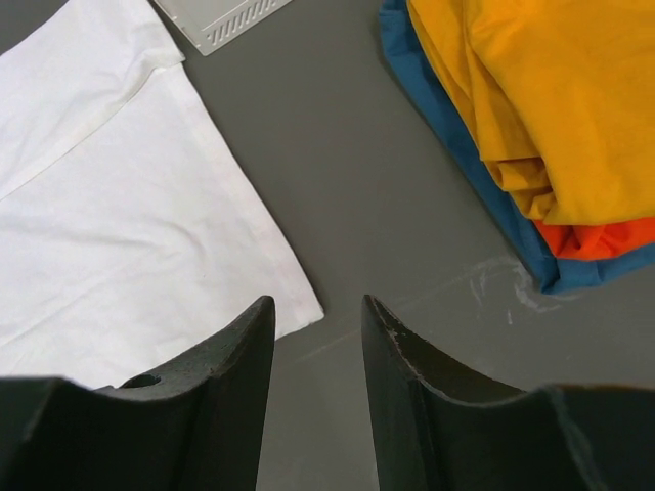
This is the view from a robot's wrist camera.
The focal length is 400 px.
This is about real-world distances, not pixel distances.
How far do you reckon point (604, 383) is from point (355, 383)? 17.3 centimetres
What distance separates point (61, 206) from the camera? 34.9 centimetres
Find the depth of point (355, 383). 30.1 centimetres
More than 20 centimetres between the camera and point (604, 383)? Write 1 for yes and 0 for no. 1
